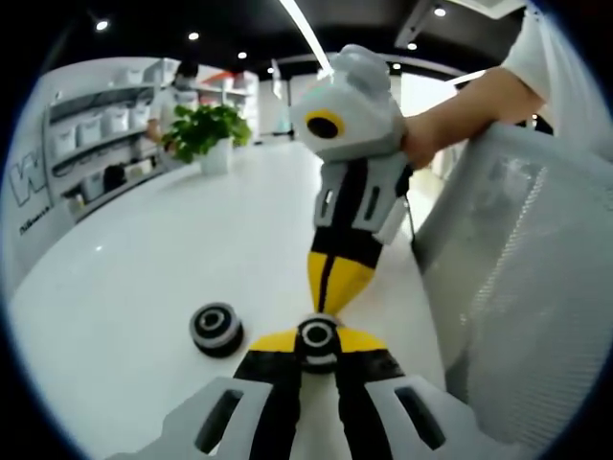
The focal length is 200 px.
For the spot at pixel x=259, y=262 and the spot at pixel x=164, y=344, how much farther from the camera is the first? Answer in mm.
About 102 mm.

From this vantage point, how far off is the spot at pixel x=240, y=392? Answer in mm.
About 53 mm.

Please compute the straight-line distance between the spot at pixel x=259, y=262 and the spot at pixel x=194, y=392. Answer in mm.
About 155 mm.

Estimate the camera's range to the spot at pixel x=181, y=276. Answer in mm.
About 199 mm.

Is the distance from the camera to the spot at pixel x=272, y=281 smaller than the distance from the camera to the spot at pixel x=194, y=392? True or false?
False.

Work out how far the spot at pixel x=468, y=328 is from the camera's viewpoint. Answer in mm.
About 129 mm.

